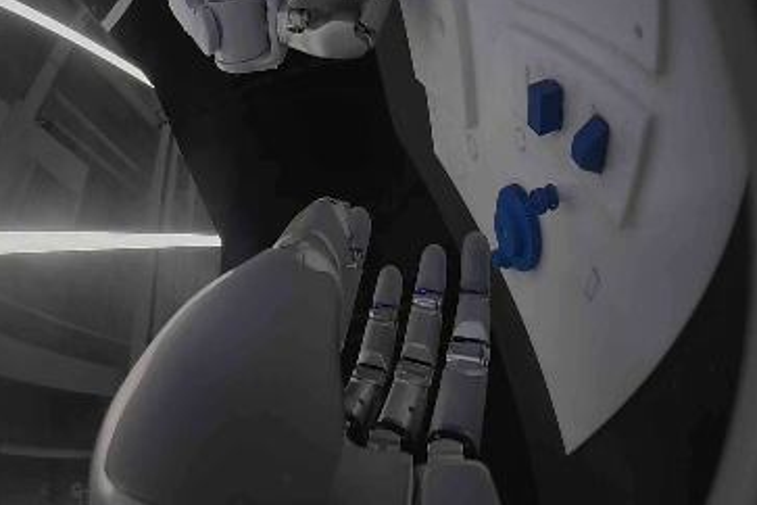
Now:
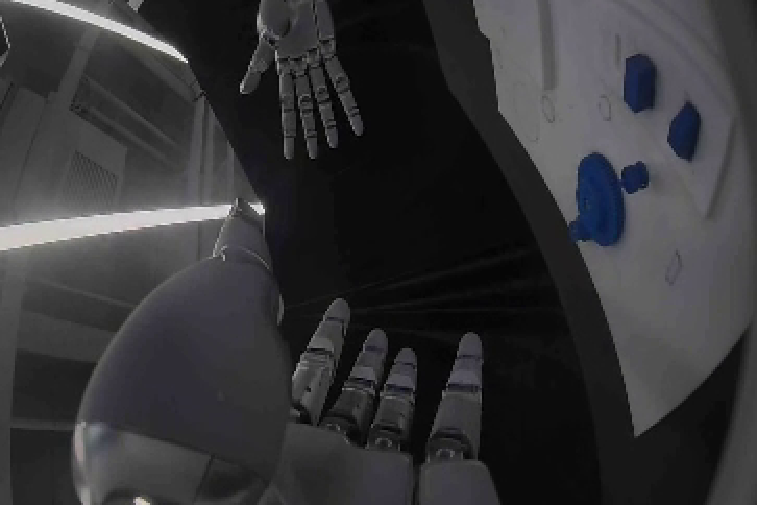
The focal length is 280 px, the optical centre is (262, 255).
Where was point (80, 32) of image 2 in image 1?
[52, 44]
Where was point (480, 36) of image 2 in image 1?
[417, 83]
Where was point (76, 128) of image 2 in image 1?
[39, 140]
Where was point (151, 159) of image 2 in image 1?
[111, 181]
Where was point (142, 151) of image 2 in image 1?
[103, 172]
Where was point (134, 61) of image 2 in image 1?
[103, 81]
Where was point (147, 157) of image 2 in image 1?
[107, 179]
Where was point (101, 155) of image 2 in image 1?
[61, 171]
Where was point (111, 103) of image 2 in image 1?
[76, 120]
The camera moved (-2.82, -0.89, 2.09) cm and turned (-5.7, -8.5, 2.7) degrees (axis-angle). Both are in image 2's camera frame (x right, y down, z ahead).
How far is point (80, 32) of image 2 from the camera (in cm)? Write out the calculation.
Match in image 1: (52, 44)
Lens distortion: too large to triangulate
Depth ~ 188.4 cm
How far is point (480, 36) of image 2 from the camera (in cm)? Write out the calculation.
Match in image 1: (417, 83)
Lens distortion: too large to triangulate
Depth ~ 28.3 cm
